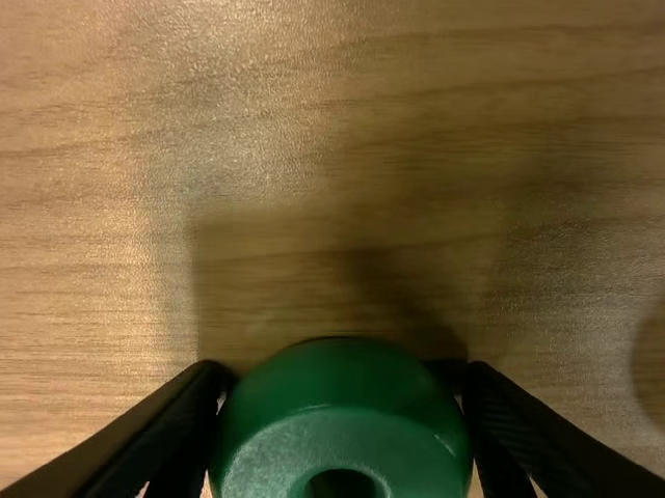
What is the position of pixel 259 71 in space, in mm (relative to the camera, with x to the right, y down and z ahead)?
(-13, -30, 69)

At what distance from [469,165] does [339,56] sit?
0.101 ft

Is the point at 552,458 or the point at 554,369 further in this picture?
the point at 554,369

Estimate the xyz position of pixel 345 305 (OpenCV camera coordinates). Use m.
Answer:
(0.002, 0.013, 0.087)

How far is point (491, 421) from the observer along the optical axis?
65 millimetres

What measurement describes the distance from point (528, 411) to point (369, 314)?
0.115 ft

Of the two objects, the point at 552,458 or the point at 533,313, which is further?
the point at 533,313

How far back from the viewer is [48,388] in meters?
0.094

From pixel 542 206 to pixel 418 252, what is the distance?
0.085 feet

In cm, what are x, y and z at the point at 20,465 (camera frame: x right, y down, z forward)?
(-8.0, 5.6, 10.3)

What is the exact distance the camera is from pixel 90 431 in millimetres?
99

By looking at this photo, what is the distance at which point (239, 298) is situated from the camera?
0.281ft

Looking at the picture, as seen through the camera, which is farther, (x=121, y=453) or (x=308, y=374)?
(x=308, y=374)

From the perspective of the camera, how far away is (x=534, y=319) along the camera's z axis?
89mm

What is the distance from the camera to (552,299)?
0.087 meters

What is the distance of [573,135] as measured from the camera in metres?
0.074

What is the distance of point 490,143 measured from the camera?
7.5cm

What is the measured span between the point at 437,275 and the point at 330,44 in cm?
4.9

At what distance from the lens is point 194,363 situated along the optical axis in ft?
0.277

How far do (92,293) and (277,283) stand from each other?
3.9 centimetres
